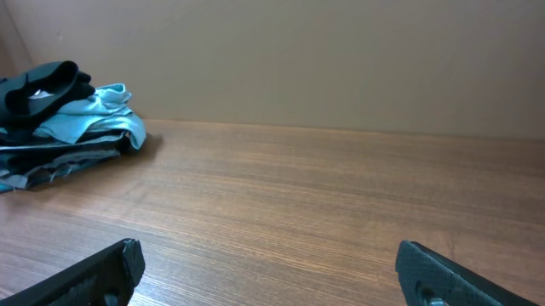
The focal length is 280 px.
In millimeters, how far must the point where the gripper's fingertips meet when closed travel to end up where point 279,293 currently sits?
219

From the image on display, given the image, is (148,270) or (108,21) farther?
(108,21)

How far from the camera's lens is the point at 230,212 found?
402 mm

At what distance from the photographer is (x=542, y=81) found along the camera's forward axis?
46.4 cm

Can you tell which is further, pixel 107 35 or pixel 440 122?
pixel 107 35

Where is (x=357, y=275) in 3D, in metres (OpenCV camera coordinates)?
(0.093, 0.132, 0.294)

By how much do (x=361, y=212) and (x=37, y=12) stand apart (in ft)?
3.146

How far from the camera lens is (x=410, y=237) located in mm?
333

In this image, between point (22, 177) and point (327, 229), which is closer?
point (327, 229)

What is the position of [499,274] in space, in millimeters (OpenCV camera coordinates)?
(236, 126, 281)

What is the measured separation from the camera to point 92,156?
1.792 ft

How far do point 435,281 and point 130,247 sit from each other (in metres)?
0.092

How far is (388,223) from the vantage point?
355mm

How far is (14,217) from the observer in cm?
43.6

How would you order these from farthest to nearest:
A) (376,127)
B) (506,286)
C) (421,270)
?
1. (376,127)
2. (506,286)
3. (421,270)

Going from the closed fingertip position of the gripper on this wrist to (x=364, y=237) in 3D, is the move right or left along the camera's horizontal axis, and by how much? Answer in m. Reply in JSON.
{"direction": "right", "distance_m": 0.116}

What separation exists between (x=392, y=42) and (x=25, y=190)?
0.732 meters

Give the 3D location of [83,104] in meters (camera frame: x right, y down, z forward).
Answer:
(-0.354, -0.091, 0.518)

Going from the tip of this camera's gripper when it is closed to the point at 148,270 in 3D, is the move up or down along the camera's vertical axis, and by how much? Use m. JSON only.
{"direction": "down", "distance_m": 0.105}

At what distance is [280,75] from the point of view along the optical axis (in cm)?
60.9

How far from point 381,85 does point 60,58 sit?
0.881 metres

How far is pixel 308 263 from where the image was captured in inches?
12.36

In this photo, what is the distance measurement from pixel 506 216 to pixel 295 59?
17.27 inches

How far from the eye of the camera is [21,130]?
462mm

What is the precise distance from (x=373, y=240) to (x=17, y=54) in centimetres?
108.2

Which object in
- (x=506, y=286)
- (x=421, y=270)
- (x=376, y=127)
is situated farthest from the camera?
(x=376, y=127)

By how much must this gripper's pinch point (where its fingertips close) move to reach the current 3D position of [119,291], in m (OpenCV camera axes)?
(-0.045, 0.007, -0.012)
